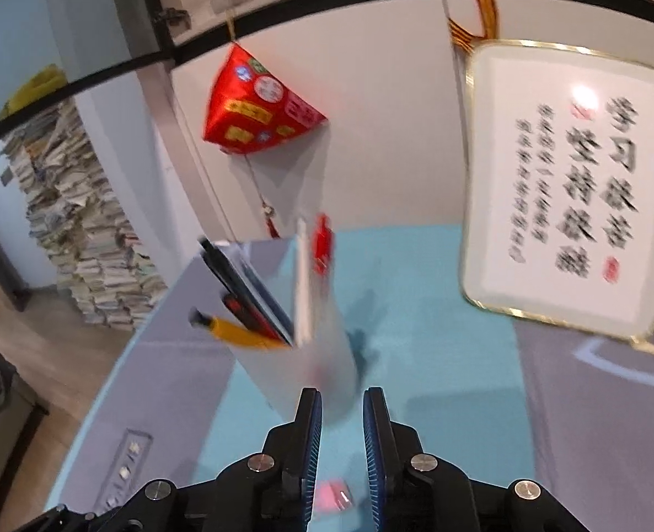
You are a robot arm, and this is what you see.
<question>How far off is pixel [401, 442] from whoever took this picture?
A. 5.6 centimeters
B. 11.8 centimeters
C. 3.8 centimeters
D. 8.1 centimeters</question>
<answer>D. 8.1 centimeters</answer>
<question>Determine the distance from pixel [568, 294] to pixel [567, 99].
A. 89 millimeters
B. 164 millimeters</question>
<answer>B. 164 millimeters</answer>
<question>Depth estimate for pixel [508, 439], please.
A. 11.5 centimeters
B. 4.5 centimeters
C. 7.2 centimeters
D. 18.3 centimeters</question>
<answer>D. 18.3 centimeters</answer>
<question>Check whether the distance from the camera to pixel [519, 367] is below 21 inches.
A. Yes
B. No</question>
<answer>A. Yes</answer>
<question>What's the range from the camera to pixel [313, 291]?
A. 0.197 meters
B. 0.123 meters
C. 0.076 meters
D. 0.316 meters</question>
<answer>A. 0.197 meters</answer>
